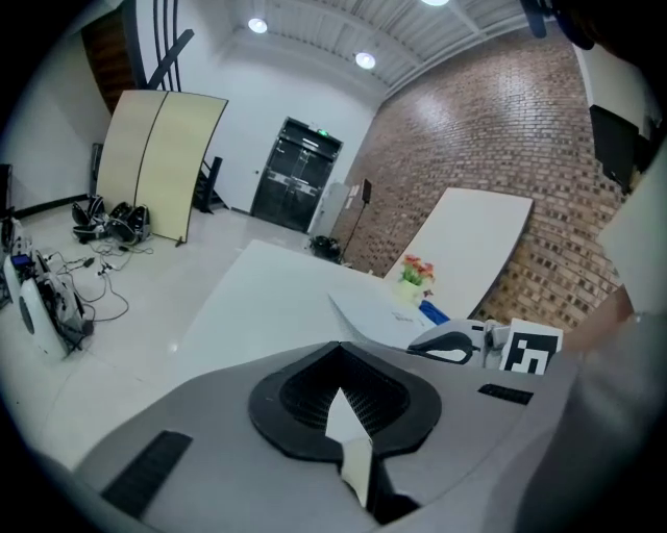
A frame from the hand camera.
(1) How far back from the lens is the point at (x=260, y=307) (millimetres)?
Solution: 270 mm.
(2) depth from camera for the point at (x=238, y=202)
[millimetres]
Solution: 4176 mm.
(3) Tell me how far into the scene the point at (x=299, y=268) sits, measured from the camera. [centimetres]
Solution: 50.6 cm.
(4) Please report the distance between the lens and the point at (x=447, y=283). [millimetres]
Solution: 1067 mm.
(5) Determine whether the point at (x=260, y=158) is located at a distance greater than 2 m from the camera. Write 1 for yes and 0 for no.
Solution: 1
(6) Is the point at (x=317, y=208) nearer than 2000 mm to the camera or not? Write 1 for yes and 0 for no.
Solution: 0
